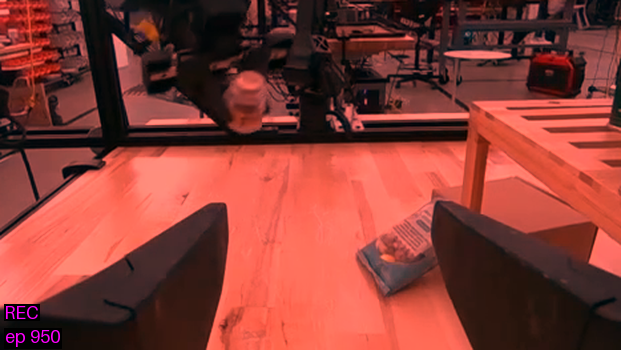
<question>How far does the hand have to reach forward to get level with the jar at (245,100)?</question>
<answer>35.8 cm</answer>
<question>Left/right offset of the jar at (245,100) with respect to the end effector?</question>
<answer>6.2 cm to the left</answer>
